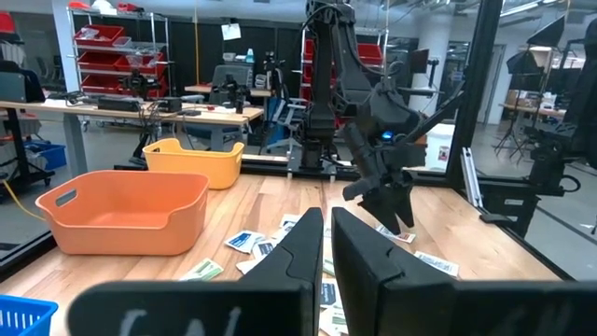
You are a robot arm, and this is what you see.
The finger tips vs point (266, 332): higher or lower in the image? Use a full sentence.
The finger tips are higher in the image.
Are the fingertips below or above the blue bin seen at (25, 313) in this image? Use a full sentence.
The fingertips appear above the blue bin seen at (25, 313) in the image.
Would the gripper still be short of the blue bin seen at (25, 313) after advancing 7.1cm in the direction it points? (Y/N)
Y
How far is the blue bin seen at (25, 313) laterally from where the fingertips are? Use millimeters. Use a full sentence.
Laterally, the blue bin seen at (25, 313) lies away from the gripper tips by 244mm to the left.
